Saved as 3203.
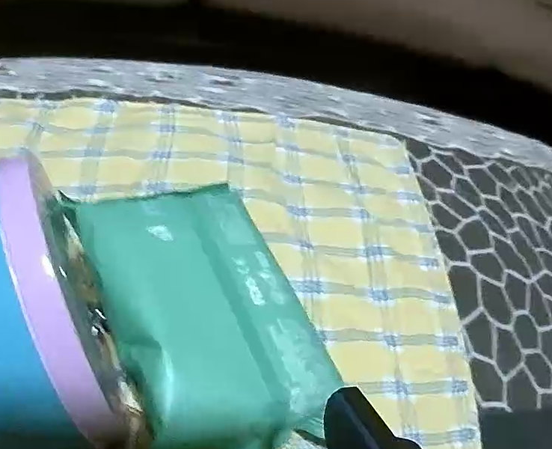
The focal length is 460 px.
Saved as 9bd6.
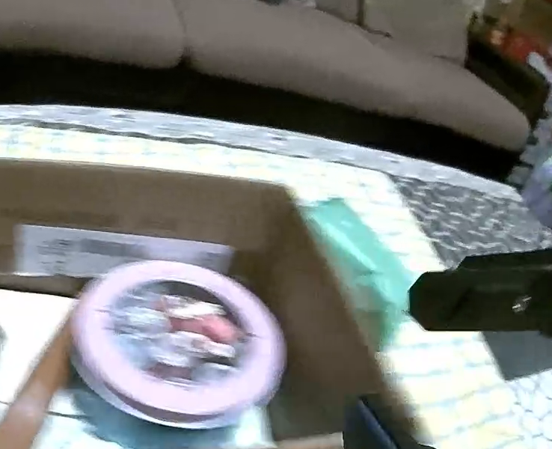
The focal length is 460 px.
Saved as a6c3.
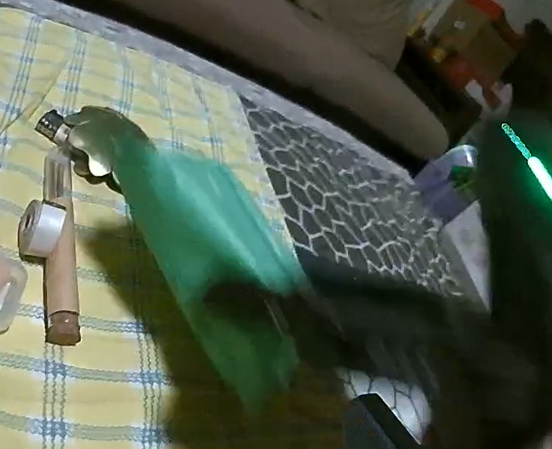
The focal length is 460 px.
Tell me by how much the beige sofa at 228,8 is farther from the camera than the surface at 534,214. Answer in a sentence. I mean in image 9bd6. From the camera, the beige sofa at 228,8 is more distant than the surface at 534,214 by 30.9 cm.
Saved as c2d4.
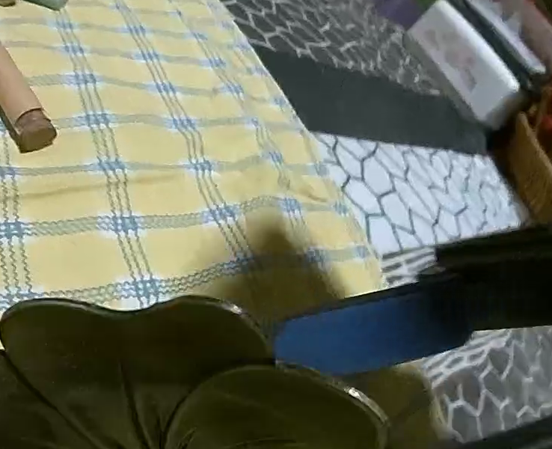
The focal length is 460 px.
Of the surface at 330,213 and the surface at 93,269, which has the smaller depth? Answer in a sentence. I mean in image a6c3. Depth-wise, of the surface at 330,213 and the surface at 93,269, the nearer is the surface at 93,269.
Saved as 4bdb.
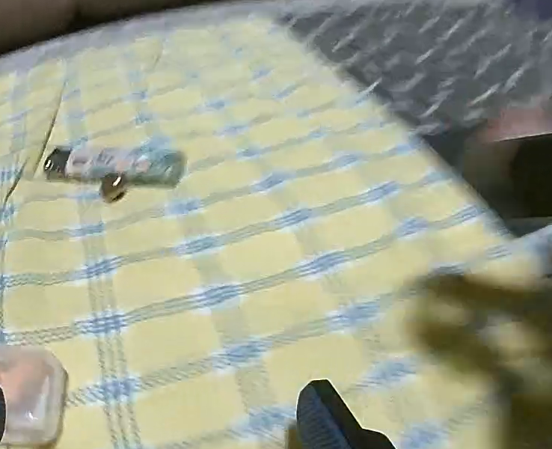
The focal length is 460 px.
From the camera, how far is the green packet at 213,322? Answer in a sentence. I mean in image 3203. In camera coordinates, the green packet at 213,322 has a depth of 16.8 cm.
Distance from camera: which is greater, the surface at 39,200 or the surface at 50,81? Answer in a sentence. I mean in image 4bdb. Of the surface at 39,200 and the surface at 50,81, the more distant from the viewpoint is the surface at 50,81.
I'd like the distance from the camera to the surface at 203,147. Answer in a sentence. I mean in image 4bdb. The camera sees the surface at 203,147 at a depth of 25.9 cm.
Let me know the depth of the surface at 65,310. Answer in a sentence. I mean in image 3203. By my estimate, the surface at 65,310 is 10.3 cm from the camera.
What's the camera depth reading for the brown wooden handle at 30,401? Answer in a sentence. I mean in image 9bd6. The brown wooden handle at 30,401 appears at a camera distance of 20.2 cm.
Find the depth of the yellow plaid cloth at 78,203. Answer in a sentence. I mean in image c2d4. The yellow plaid cloth at 78,203 appears at a camera distance of 16.8 cm.
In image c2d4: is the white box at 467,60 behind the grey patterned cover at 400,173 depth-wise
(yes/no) yes
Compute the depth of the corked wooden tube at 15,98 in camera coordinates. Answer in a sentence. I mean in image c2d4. From where the picture was taken, the corked wooden tube at 15,98 is about 16.5 cm away.
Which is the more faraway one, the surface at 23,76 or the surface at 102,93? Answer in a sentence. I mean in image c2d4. Seen from the camera, of the surface at 23,76 and the surface at 102,93 the further one is the surface at 102,93.
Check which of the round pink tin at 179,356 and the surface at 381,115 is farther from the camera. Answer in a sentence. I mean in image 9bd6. Of the round pink tin at 179,356 and the surface at 381,115, the more remote from the camera is the surface at 381,115.
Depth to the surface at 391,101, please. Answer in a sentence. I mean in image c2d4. The range from the camera to the surface at 391,101 is 43.7 cm.
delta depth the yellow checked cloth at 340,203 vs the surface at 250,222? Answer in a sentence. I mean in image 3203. The range offset of the yellow checked cloth at 340,203 beyond the surface at 250,222 is 8.6 cm.
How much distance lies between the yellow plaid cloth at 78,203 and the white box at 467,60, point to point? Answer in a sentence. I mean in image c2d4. The distance of the yellow plaid cloth at 78,203 from the white box at 467,60 is about 55.0 cm.
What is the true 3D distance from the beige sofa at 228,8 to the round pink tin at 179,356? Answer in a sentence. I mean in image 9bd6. The Euclidean distance from the beige sofa at 228,8 to the round pink tin at 179,356 measures 106.5 cm.
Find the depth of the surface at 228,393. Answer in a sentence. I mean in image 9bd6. By my estimate, the surface at 228,393 is 21.2 cm from the camera.
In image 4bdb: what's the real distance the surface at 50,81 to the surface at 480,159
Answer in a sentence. The Euclidean distance from the surface at 50,81 to the surface at 480,159 measures 32.8 cm.
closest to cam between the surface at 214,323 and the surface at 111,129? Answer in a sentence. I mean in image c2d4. The surface at 214,323 and the surface at 111,129 differ in depth, and the closer of them is the surface at 214,323.
